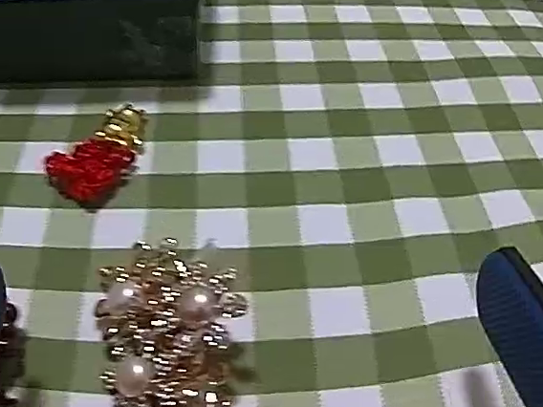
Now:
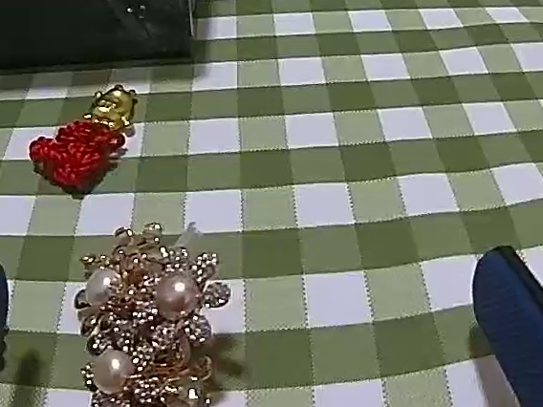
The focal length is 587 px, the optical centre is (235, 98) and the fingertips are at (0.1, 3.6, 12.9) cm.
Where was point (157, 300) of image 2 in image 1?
[178, 310]
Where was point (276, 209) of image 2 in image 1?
[281, 227]
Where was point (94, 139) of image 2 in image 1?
[108, 156]
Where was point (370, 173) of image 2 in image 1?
[367, 196]
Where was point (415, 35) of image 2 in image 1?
[408, 66]
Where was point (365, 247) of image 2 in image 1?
[364, 265]
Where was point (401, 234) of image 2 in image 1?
[396, 253]
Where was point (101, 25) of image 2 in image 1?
[110, 44]
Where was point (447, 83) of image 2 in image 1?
[439, 113]
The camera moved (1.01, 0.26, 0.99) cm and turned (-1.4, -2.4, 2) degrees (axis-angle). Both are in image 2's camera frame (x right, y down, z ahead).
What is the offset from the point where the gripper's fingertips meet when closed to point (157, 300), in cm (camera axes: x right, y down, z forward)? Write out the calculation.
Same point in image 1: (178, 310)
Lens distortion: small
Corrected for the turn = (178, 310) rotated by (1.4, 2.4, -2) degrees = (210, 295)
Shift in x = 210 − 157 = 53 px
Pixels from centre = 210 − 235 = -25 px
Depth = (focal length × move right − pixels from centre × move ahead) / shift = (587 × 1.01 − (-25) × 0.99) / 53 = (592.87 − (-24.75)) / 53 = 617.62 / 53 = 11.7 cm
Right of the camera ≈ -1.6 cm
Down from the camera ≈ 4.2 cm
From the fingertips = (right, down, depth) − fingertips = (-1.6, 4.2, 11.7) − (0.1, 3.6, 12.9) = (-1.7, 0.6, -1.2) cm
Would the fingertips close on that exact spot? yes
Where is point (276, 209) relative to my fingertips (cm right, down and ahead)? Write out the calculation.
Same point in image 1: (281, 227)
Lens distortion: small
Corrected for the turn = (281, 227) rotated by (1.4, 2.4, -2) degrees = (310, 210)
Shift in x = 310 − 276 = 34 px
Pixels from centre = 310 − 235 = 75 px
Depth = (focal length × move right − pixels from centre × move ahead) / shift = (587 × 1.01 − 75 × 0.99) / 34 = (592.87 − 74.25) / 34 = 518.62 / 34 = 15.3 cm
Right of the camera = (x − centre x) × depth / focal length = (276 − 235) × 15.3 / 587 = 1.1 cm
Down from the camera = (y − centre y) × depth / focal length = (209 − 98) × 15.3 / 587 = 2.9 cm
From the fingertips = (right, down, depth) − fingertips = (1.1, 2.9, 15.3) − (0.1, 3.6, 12.9) = (1.0, -0.7, 2.4) cm
Would the fingertips close on that exact spot? no
